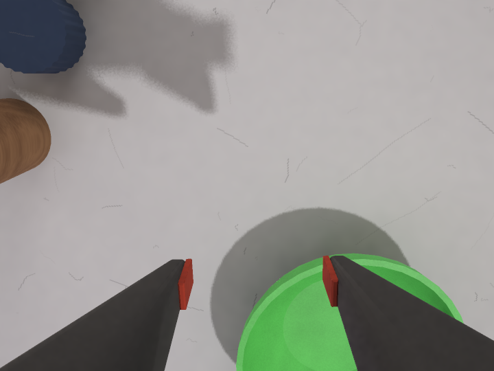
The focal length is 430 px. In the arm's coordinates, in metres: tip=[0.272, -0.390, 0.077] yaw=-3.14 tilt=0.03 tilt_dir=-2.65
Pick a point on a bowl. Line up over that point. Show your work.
Bowl: pixel (312, 321)
Going straight down, the gripper lands at: (249, 178)
Error right in the image ≈ 0.034 m
Error up in the image ≈ -0.081 m
Image right, in the arm's axes = (cos(yaw), sin(yaw)) = (cos(-3.14), sin(-3.14)) = (-1.000, -0.002)
Image up, in the arm's axes = (-sin(yaw), cos(yaw)) = (0.002, -1.000)
Move = error right * image right + error up * image up = 0.034 * (-1.000, -0.002) + (-0.081) * (0.002, -1.000) = (-0.034, 0.081) m
Goal = tip + move = (0.272, -0.390) + (-0.034, 0.081) = (0.238, -0.309) m
Length of the move = sqrt((-0.034)^2 + 0.081^2) = 0.088 m
Lined up to begin with (within 0.02 m)? 0.088 >= 0.02, so no
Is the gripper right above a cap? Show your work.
Cap: pixel (40, 36)
Going straight down, the gripper lands at: (249, 178)
Error right in the image ≈ -0.085 m
Error up in the image ≈ 0.069 m
Image right, in the arm's axes = (cos(yaw), sin(yaw)) = (cos(-3.14), sin(-3.14)) = (-1.000, -0.002)
Image up, in the arm's axes = (-sin(yaw), cos(yaw)) = (0.002, -1.000)
Move = error right * image right + error up * image up = -0.085 * (-1.000, -0.002) + 0.069 * (0.002, -1.000) = (0.085, -0.069) m
Goal = tip + move = (0.272, -0.390) + (0.085, -0.069) = (0.357, -0.459) m
Length of the move = sqrt(0.085^2 + (-0.069)^2) = 0.109 m
Lined up (within 0.02 m)? 0.109 >= 0.02, so no
